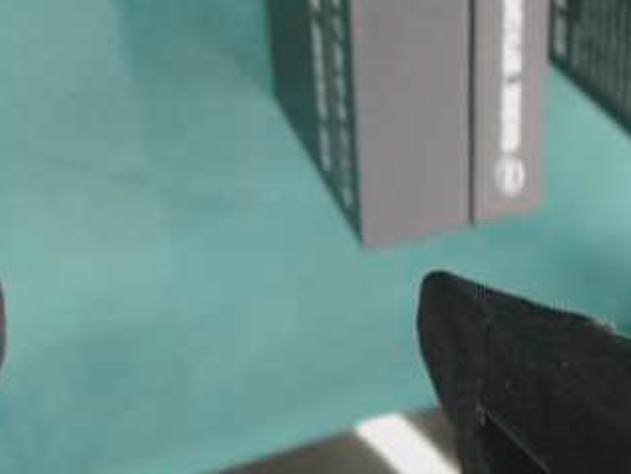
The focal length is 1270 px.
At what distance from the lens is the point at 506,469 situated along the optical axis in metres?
0.138

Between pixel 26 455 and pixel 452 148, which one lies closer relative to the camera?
pixel 452 148

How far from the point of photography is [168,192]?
41.3cm

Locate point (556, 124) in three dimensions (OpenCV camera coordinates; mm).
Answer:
(83, -39, 451)

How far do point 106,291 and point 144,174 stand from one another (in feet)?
0.151

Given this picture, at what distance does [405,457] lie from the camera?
1.672ft

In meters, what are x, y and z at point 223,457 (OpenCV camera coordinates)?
(-0.035, 0.084, 0.481)

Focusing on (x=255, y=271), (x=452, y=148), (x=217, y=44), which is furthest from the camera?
(x=255, y=271)

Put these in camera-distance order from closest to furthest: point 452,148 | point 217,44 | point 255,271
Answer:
point 452,148 < point 217,44 < point 255,271

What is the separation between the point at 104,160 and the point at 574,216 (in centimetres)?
17.9

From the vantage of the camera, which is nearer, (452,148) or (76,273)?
(452,148)

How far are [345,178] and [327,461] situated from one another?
0.601 feet

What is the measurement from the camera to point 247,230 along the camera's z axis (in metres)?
0.431

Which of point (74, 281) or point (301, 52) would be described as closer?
point (301, 52)

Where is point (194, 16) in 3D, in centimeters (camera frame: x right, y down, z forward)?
(-3.7, -6.7, 38.4)

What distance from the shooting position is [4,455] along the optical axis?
447 mm

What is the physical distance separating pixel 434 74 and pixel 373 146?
0.078ft

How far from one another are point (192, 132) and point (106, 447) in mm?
129

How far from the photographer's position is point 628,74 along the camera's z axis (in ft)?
1.275

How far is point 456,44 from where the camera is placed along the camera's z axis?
32.1 cm

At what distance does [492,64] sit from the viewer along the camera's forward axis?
327 millimetres

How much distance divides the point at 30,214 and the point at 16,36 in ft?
0.201

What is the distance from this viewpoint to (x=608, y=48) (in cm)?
39.5
